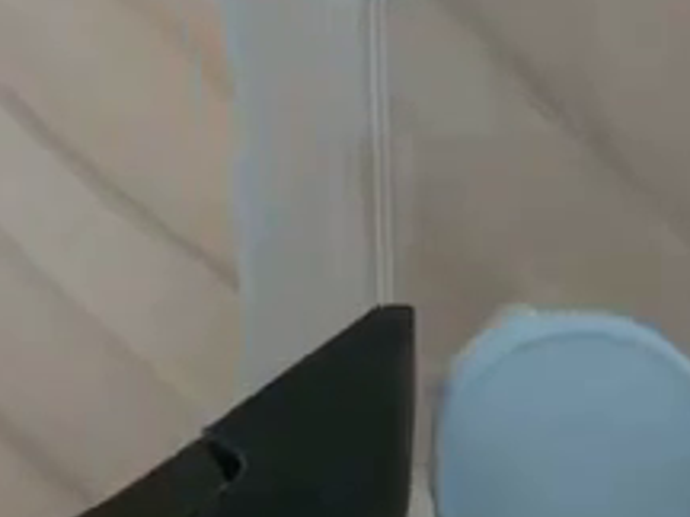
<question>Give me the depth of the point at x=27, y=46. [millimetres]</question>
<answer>165 mm</answer>
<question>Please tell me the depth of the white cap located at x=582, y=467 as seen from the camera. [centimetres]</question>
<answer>8.9 cm</answer>
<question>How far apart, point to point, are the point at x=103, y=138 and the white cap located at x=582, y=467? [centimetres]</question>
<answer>10.1 cm</answer>
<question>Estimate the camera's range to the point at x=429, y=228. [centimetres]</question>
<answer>15.7 cm</answer>
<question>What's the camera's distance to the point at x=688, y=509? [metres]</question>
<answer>0.087 m</answer>
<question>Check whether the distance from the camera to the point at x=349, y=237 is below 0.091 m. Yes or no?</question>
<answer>no</answer>
